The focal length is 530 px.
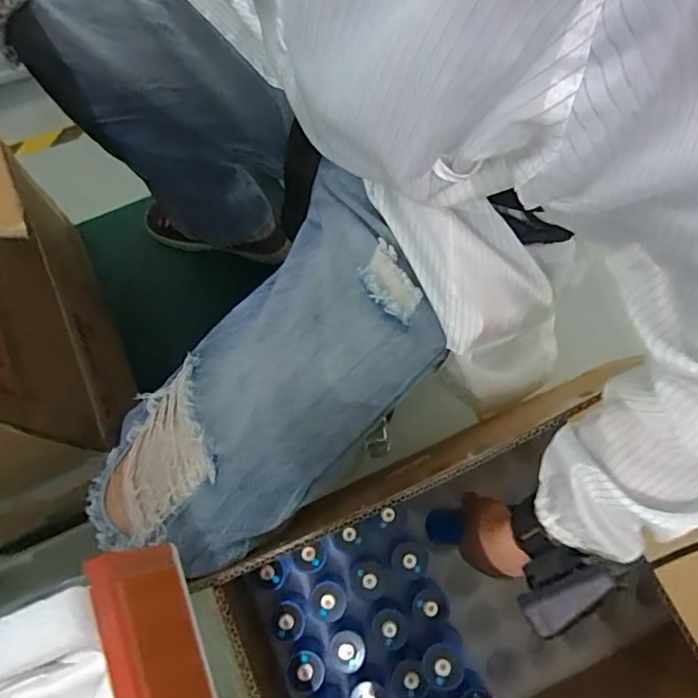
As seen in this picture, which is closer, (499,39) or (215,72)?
(499,39)

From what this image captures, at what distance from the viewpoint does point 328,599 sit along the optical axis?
0.56 m

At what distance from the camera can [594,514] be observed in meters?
0.35

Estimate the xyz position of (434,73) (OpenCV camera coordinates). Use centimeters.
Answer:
(3.6, -11.6, 22.5)

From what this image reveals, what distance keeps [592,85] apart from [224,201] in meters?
0.70

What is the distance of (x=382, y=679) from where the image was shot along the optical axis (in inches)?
22.29

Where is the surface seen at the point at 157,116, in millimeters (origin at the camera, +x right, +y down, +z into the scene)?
(-222, -269, 618)

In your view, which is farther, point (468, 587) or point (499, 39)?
point (468, 587)

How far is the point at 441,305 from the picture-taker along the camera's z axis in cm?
42.9

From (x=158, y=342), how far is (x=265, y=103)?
536 mm

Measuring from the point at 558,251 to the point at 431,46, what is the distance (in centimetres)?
29.5

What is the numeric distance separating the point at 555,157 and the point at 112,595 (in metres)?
0.25

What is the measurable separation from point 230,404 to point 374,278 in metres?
0.15

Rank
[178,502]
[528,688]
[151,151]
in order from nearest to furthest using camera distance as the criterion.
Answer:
[178,502], [528,688], [151,151]

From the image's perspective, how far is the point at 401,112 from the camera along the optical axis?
255mm

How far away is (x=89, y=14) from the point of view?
0.52m

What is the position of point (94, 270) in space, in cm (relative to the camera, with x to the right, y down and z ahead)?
(-43.6, -13.5, 91.5)

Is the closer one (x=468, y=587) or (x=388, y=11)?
(x=388, y=11)

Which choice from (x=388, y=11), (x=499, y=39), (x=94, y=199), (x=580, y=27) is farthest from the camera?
(x=94, y=199)

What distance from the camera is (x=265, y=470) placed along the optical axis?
400 mm

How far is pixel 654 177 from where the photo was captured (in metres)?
0.19

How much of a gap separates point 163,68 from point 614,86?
1.659 feet

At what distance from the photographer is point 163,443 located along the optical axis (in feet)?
1.33
